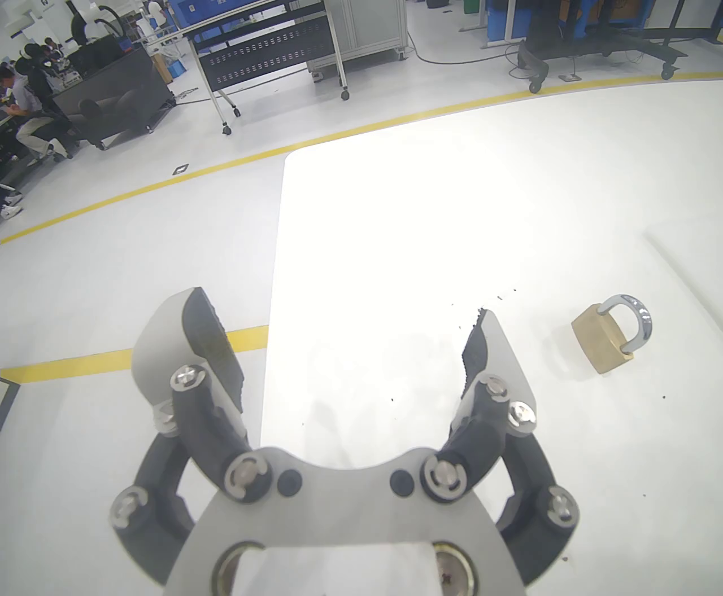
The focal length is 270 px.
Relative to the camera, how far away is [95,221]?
2089 mm

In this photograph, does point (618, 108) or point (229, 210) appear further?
point (229, 210)

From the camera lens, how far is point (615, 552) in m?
0.14

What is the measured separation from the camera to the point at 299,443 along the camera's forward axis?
0.715 feet

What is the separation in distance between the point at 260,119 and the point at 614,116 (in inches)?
106.70

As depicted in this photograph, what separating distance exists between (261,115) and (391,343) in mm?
2889

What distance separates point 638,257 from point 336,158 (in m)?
0.40

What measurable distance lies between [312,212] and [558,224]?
0.954 ft

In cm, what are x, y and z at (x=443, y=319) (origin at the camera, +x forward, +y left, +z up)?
(25.0, -8.6, -2.0)

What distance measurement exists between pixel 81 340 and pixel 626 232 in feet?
7.00

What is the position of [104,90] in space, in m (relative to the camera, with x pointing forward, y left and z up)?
(2.621, 2.648, 2.234)

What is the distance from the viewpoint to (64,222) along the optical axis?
225.4 cm

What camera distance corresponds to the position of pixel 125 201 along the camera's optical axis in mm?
2135

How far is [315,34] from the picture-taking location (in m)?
1.88

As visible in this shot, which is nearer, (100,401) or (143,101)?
(100,401)

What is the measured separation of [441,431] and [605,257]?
23.0 cm

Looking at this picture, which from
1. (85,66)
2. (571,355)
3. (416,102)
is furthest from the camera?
(85,66)

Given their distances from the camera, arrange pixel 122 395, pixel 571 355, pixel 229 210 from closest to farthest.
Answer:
pixel 571 355, pixel 122 395, pixel 229 210

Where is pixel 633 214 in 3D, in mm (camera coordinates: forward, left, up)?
(264, -300, 89)

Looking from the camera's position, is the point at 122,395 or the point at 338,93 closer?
the point at 122,395

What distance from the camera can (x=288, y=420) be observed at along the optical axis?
9.04 inches

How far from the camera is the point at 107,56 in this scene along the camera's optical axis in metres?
2.64

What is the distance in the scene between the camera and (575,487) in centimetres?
16.7
